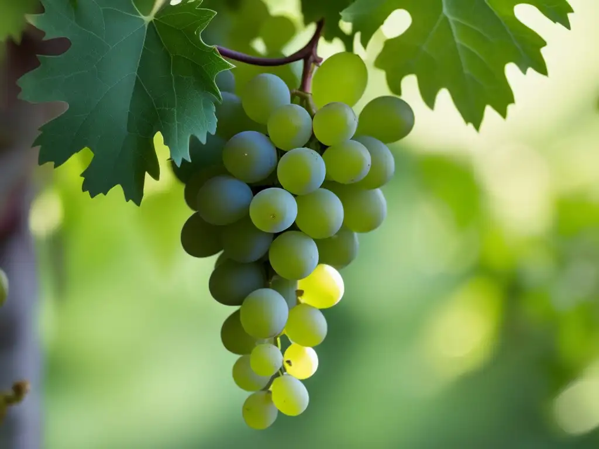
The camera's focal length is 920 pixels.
the grape cluster at (285, 217) real-world length ... 4.8 inches.
the grape cluster at (285, 217) width, estimated ... 2.4 inches.
the single grape at (386, 119)_width ... 0.6 inches.
the grape cluster at (285, 217) z distance from camera ... 11.2 inches.
